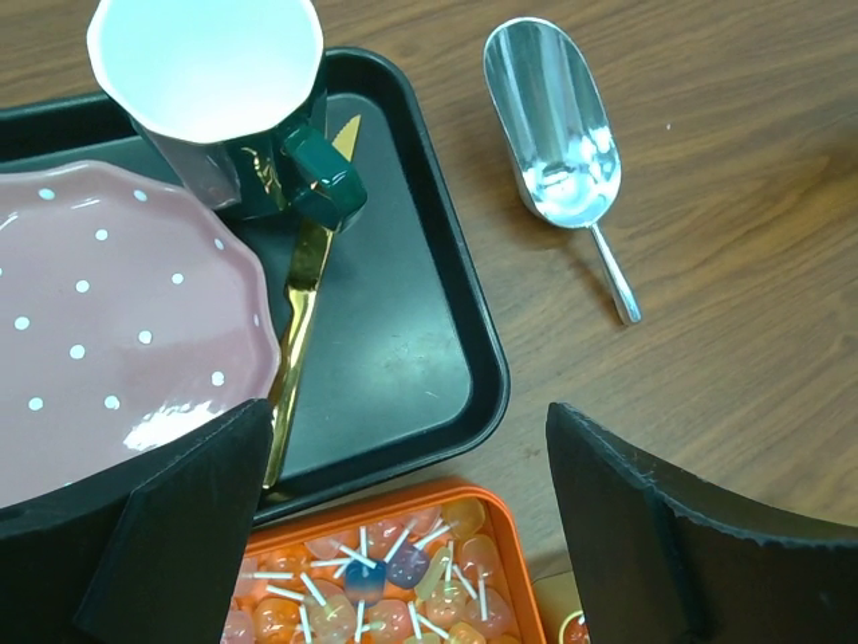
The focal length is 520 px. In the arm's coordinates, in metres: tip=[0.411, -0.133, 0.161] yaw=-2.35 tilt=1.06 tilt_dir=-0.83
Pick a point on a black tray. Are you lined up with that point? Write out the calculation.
Black tray: at (406, 383)
Spot straight below the gripper: (390, 427)
Gap right in the image ≈ 0.008 m
Gap up in the image ≈ 0.025 m
Image right, in the arm's axes = (cos(yaw), sin(yaw)) = (cos(-2.35), sin(-2.35)) = (-0.703, -0.711)
Image up, in the arm's axes = (-sin(yaw), cos(yaw)) = (0.711, -0.703)
Move = gap right × image right + gap up × image up = 0.008 × (-0.703, -0.711) + 0.025 × (0.711, -0.703) = (0.012, -0.023) m
Goal = tip + move = (0.411, -0.133) + (0.012, -0.023) = (0.423, -0.156) m
Length of the move = √(0.012² + (-0.023)²) = 0.026 m
Lined up (within 0.02 m)? 0.026 ≥ 0.02, so no
